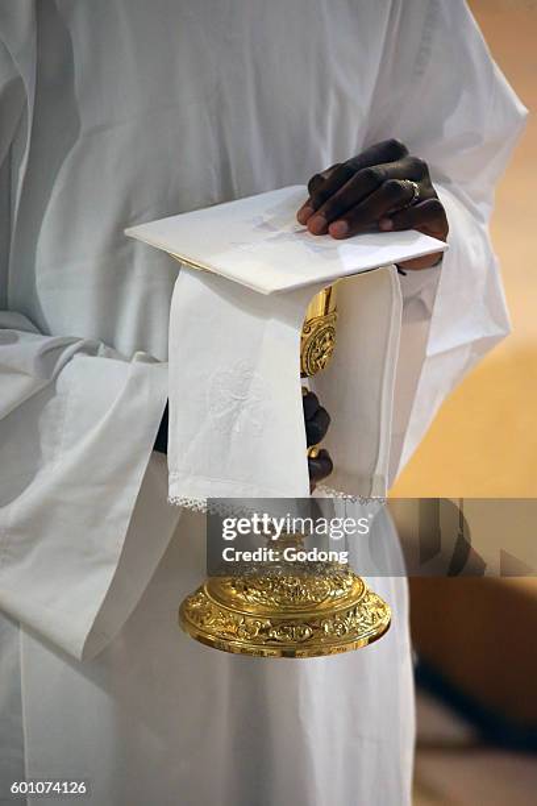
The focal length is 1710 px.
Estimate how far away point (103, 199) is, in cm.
124.0
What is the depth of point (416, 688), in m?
1.481
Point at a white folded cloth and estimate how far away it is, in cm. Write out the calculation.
Position in the image: (266, 389)
Opposite edges: (169, 431), (398, 339)
Span in pixels = √((398 - 169)² + (431 - 339)²) = 247 px
True span ≈ 16.0 cm
Depth = focal length · true span / span in pixels = 1710 · 16.0 / 247 = 110.8 cm
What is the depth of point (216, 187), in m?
1.255
